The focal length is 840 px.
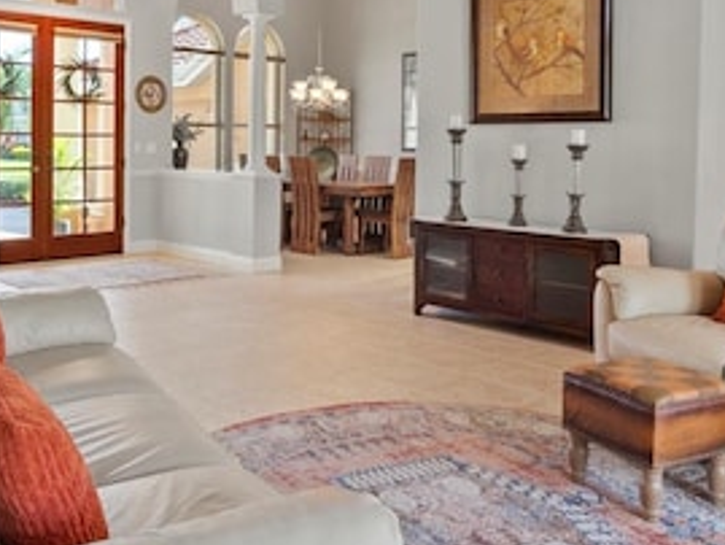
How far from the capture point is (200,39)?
32.3 feet

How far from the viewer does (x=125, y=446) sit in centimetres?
198

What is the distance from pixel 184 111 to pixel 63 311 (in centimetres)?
760

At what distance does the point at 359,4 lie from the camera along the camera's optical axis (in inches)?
435

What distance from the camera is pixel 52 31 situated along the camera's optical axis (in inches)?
308

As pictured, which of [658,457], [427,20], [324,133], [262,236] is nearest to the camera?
[658,457]

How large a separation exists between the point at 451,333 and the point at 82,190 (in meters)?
4.68

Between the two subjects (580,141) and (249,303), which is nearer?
(580,141)

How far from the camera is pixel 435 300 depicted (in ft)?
18.8

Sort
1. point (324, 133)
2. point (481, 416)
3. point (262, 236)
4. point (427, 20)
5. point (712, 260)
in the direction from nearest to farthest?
point (481, 416) < point (712, 260) < point (427, 20) < point (262, 236) < point (324, 133)

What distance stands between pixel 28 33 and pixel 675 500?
23.1 ft

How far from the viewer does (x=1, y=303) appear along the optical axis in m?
2.79

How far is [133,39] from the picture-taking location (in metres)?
8.35

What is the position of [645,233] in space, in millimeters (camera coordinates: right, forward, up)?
(1621, 5132, 252)

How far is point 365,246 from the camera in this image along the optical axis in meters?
9.38

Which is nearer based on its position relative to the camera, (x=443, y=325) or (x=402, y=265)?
(x=443, y=325)

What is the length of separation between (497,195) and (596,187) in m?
0.73

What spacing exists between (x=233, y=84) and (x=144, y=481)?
348 inches

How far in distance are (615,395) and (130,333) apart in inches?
125

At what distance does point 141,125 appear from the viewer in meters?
8.52

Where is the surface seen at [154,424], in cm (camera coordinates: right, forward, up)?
(-53, 211, -38)

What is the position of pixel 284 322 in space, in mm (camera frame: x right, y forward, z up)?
(-533, 5523, -311)

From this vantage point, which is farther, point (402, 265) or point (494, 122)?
point (402, 265)
